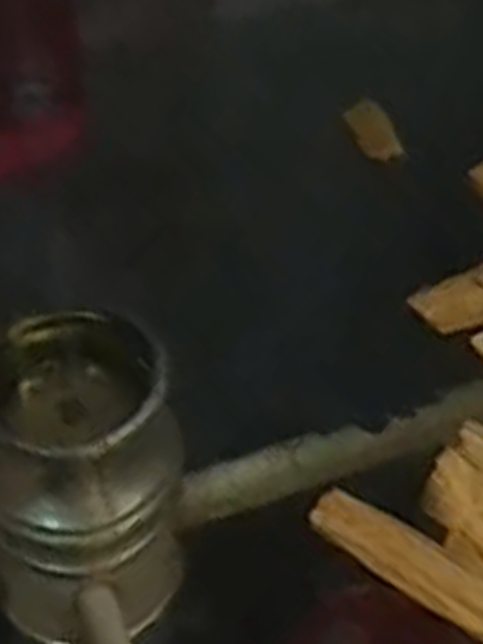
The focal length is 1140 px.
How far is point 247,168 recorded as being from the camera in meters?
0.620

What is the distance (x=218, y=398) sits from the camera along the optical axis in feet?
2.217

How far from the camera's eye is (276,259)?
2.145ft

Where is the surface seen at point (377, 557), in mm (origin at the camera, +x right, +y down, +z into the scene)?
(41, 70, 354)

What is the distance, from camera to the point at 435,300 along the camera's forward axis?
0.425m

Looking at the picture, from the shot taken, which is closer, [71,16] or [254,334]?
[71,16]

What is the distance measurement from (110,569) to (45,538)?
0.125 feet

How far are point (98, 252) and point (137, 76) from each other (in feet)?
0.326

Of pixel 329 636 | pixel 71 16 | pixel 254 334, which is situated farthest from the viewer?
pixel 254 334

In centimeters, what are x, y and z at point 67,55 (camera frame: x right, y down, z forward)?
(-7.9, -12.2, 51.0)

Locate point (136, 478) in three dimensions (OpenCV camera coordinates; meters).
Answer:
(-0.039, 0.058, 0.431)

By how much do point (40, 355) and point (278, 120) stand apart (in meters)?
0.235

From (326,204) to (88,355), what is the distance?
0.248 meters

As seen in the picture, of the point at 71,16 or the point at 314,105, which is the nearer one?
the point at 71,16

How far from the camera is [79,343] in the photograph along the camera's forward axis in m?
0.443

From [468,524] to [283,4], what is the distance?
0.323 metres

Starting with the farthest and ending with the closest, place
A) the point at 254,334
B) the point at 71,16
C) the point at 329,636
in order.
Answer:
1. the point at 254,334
2. the point at 329,636
3. the point at 71,16

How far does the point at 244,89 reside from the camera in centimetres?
59.5

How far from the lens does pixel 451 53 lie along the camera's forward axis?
634 millimetres

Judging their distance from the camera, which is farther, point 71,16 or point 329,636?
point 329,636

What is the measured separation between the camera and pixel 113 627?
17.81 inches

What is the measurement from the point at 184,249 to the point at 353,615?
208 mm

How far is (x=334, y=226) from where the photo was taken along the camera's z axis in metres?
0.659
